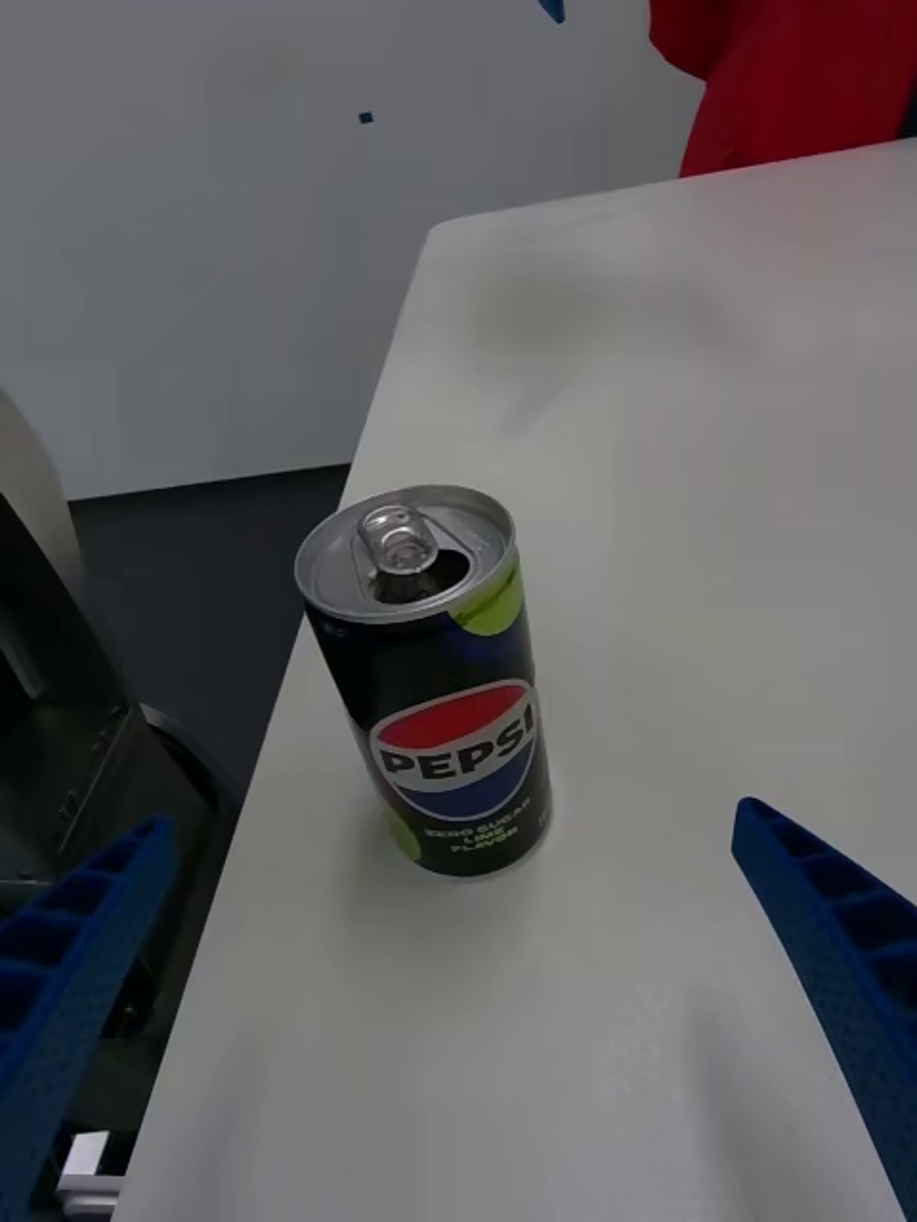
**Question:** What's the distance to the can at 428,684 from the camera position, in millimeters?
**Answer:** 168 millimeters, roughly.

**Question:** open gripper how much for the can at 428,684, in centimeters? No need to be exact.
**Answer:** Around 5 centimeters across.

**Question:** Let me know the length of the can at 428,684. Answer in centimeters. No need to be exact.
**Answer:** I make the can at 428,684 about 11 centimeters.

